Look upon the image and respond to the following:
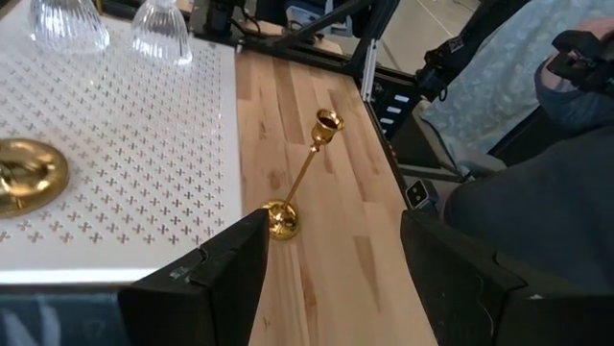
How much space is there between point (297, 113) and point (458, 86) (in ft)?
8.874

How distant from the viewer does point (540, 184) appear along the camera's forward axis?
65.7cm

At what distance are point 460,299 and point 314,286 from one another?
0.366 meters

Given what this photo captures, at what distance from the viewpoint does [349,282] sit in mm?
440

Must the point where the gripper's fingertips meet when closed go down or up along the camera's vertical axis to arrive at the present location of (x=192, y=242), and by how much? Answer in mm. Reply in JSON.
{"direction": "down", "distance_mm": 30}

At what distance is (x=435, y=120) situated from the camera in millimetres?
3085

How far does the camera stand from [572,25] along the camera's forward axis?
197.5 centimetres

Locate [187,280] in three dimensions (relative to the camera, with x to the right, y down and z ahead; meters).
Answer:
(-0.024, 0.021, 0.061)

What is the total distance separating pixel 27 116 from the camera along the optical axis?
24.9cm

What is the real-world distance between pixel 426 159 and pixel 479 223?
1952 millimetres

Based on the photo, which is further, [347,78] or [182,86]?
[347,78]

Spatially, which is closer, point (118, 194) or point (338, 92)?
point (118, 194)

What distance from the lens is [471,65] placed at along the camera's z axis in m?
2.760

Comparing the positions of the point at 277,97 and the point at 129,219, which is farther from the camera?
the point at 277,97

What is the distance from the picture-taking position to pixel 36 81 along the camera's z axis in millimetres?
276

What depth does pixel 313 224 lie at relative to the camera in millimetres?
483

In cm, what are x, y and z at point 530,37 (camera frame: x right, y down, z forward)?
(162.6, -102.0, 226.2)

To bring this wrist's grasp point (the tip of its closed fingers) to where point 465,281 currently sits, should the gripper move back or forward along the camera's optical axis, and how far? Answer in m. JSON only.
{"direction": "back", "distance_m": 0.040}

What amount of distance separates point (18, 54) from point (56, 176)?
0.549 ft

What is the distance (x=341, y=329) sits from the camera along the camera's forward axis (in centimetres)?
39.1

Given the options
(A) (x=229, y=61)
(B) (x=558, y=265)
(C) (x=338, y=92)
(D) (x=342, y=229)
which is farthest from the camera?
(C) (x=338, y=92)

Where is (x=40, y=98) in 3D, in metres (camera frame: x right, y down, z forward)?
(-0.232, -0.067, 0.265)

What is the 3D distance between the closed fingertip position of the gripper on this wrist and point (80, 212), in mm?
200

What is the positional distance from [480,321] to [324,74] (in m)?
0.823

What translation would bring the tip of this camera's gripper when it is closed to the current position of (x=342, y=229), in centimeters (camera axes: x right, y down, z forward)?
(4.2, 6.6, 38.8)

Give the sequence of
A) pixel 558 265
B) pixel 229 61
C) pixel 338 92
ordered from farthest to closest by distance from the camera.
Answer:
pixel 338 92, pixel 558 265, pixel 229 61

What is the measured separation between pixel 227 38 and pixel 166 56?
15.94 inches
